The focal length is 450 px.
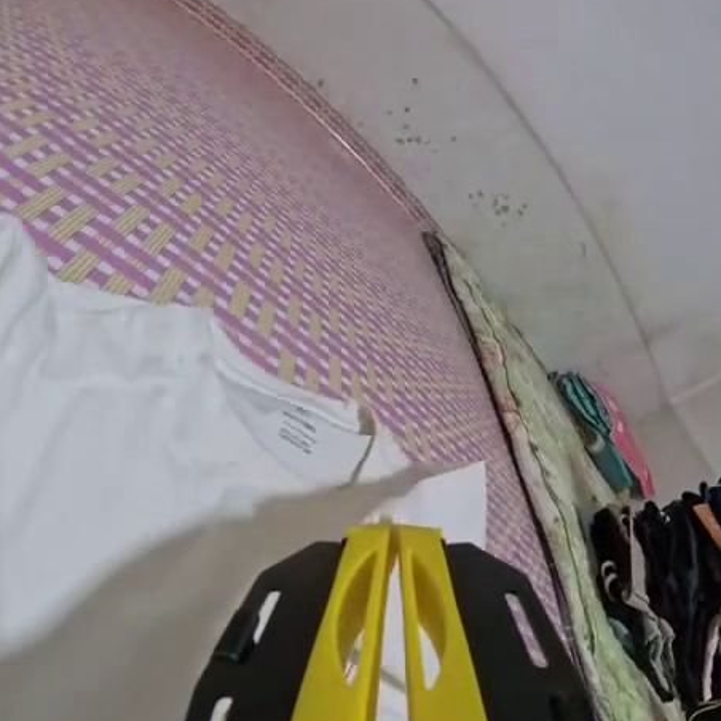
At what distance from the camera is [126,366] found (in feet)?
0.746

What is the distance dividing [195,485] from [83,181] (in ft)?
0.880

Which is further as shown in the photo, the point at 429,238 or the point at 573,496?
the point at 429,238

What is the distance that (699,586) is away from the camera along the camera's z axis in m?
0.521

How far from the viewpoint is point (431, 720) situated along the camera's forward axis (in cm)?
5.4

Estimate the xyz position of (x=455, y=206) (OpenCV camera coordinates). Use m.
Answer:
(0.321, -0.570, 1.618)

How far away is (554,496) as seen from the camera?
2.347ft

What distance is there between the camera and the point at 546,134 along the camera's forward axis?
1.438 metres

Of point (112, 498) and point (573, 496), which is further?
point (573, 496)

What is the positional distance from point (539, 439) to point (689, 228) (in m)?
1.340

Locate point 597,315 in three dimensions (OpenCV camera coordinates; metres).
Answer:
(0.991, -0.252, 1.807)

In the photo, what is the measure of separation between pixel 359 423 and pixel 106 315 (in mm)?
223

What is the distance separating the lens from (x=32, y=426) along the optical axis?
0.557 ft

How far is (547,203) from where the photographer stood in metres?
1.575

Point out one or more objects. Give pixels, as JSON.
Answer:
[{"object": "white short-sleeve shirt", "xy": [7, 449]}, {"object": "pink-and-yellow woven mat", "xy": [39, 114]}]

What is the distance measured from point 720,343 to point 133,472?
241.2 cm

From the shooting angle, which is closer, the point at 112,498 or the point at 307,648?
the point at 307,648

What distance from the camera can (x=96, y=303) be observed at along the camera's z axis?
246 mm
